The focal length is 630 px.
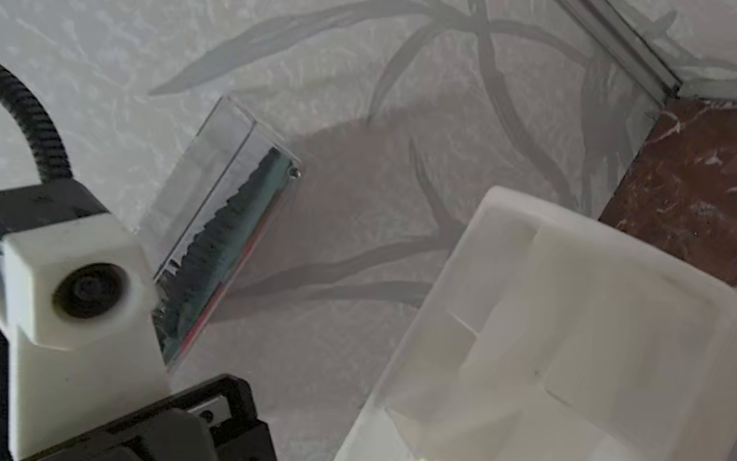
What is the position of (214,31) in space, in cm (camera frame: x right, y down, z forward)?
(-13.0, -17.0, 67.1)

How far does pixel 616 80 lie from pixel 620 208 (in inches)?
6.46

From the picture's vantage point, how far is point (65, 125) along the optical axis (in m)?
0.666

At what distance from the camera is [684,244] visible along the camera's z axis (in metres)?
0.561

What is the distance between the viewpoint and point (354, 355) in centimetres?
76.2

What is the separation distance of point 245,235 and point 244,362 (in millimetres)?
167

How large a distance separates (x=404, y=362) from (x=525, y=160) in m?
0.453

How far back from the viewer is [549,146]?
2.462 feet

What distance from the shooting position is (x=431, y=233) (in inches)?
29.48

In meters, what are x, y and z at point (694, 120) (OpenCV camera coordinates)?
(0.357, -0.115, 0.636)

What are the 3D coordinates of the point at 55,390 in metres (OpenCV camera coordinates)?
(-0.098, 0.051, 0.238)

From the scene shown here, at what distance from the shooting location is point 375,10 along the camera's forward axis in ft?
2.264

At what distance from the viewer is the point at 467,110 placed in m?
0.727

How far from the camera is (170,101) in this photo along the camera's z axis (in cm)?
67.7

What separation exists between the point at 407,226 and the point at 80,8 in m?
0.344

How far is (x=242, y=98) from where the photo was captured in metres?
0.687

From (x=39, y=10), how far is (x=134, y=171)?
138 millimetres

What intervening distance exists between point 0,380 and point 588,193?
25.49 inches
